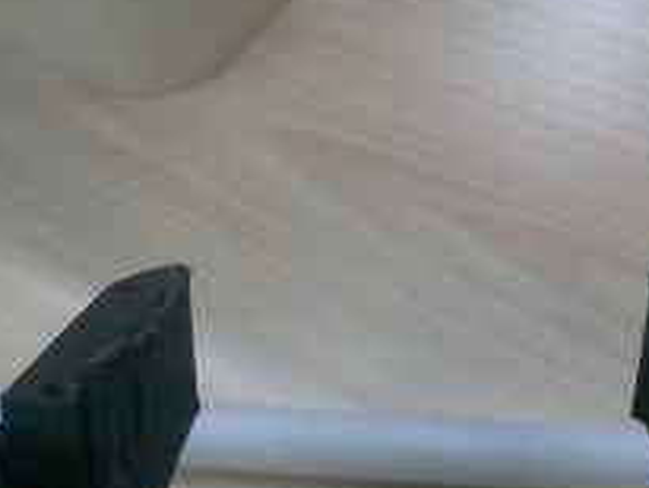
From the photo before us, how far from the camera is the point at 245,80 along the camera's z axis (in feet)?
0.623

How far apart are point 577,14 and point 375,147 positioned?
7.8 centimetres

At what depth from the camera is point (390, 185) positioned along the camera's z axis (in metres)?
0.170

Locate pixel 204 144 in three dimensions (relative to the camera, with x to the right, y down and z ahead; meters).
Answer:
(-0.031, -0.026, 0.179)

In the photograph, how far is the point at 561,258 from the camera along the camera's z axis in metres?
0.158

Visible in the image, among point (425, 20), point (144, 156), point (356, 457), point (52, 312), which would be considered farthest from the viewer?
point (425, 20)

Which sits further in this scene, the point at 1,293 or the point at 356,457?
the point at 1,293

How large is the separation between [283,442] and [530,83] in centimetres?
11.6

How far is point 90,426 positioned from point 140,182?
0.373ft

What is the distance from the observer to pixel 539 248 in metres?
0.159

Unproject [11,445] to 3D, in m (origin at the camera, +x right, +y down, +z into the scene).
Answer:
(-0.029, 0.019, 0.065)

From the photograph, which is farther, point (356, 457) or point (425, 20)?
point (425, 20)

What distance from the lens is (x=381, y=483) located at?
0.133 metres

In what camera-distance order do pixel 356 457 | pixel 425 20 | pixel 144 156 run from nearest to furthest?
pixel 356 457 → pixel 144 156 → pixel 425 20

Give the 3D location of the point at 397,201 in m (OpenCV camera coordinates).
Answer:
(0.018, -0.010, 0.167)

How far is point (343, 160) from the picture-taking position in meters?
0.174

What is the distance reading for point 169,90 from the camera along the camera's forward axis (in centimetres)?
18.7

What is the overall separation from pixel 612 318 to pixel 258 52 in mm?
118

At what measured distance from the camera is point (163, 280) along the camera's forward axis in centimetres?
9.1

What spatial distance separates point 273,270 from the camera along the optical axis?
0.159 metres

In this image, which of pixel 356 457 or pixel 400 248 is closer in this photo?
pixel 356 457

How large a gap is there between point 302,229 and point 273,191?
13mm
